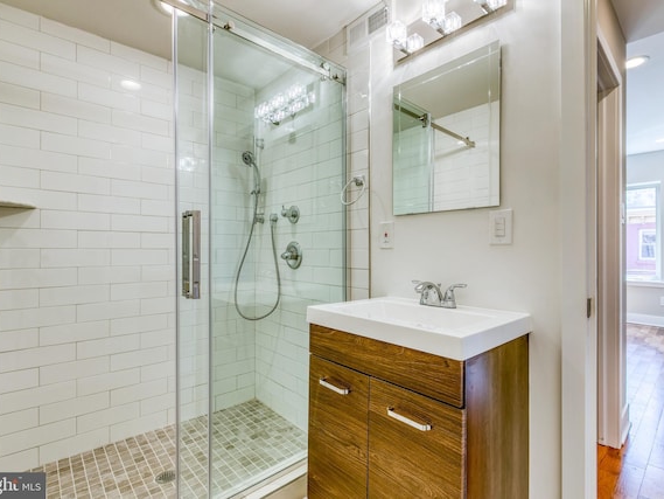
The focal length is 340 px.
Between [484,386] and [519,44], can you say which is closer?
[484,386]

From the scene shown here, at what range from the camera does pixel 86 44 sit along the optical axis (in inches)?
81.6

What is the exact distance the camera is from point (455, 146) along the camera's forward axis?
4.89 ft

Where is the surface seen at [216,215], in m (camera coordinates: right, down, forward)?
(-0.53, -0.16, 1.58)

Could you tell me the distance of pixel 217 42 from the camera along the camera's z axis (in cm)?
157

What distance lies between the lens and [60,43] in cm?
199

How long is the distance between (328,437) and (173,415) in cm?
157

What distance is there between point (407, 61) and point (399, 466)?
5.70 ft

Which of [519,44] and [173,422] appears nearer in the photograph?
[519,44]

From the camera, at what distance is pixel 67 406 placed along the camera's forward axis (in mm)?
1999

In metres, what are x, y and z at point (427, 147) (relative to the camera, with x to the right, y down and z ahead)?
(0.45, -0.48, 1.59)

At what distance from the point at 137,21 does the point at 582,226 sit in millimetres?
2448

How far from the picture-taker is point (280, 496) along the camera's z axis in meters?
1.52

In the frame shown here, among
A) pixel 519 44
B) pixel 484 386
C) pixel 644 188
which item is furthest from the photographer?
pixel 644 188

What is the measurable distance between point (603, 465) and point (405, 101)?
215 cm

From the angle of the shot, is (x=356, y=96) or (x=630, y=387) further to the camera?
(x=630, y=387)

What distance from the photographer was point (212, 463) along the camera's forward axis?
4.88ft

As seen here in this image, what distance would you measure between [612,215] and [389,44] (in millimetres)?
1561

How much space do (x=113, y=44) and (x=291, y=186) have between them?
1451 mm

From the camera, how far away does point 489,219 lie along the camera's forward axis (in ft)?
4.47

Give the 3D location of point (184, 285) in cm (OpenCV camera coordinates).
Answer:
(-66, 16, 154)

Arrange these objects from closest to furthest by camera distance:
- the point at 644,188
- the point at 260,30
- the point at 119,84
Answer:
the point at 260,30
the point at 119,84
the point at 644,188

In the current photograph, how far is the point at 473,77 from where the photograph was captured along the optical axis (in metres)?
1.43
